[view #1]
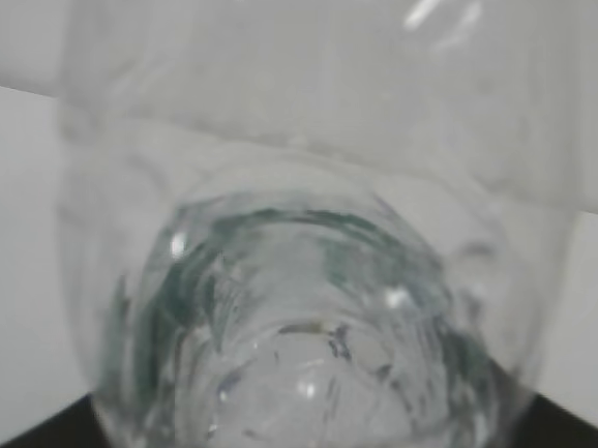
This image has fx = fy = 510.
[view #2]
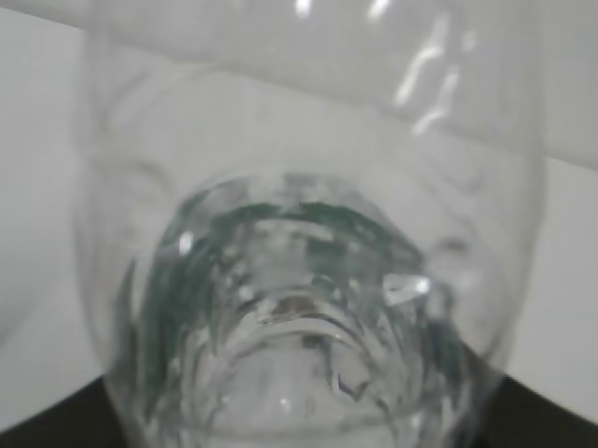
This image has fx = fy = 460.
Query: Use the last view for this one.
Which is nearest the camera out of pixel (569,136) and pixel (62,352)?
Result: pixel (62,352)
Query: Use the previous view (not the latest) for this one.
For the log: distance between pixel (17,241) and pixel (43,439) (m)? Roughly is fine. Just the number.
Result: 0.32
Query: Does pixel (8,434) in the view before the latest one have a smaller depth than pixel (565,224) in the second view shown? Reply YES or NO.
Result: YES
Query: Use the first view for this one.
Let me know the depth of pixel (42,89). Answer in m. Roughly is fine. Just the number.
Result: 0.55
